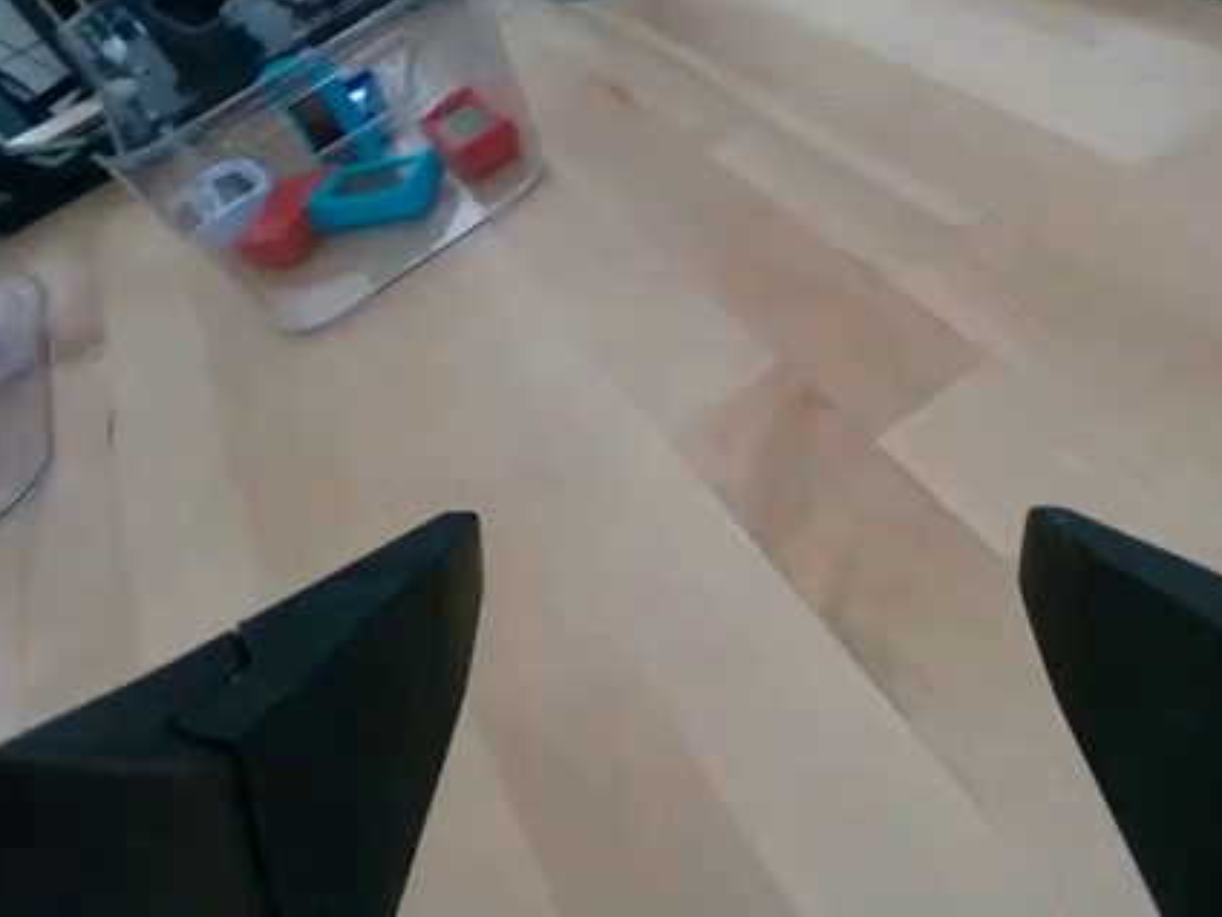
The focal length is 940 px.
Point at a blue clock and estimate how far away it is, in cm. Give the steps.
Position in the image: (376, 194)
Edges: (310, 204), (438, 182)
Size in the image = √((438 - 310)² + (204 - 182)²) = 130 px
Real size ≈ 5.9 cm
Depth = focal length × real size / size in the image = 940 × 5.9 / 130 = 42.7 cm
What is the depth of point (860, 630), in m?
0.243
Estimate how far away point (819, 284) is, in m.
0.334
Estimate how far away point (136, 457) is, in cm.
39.6
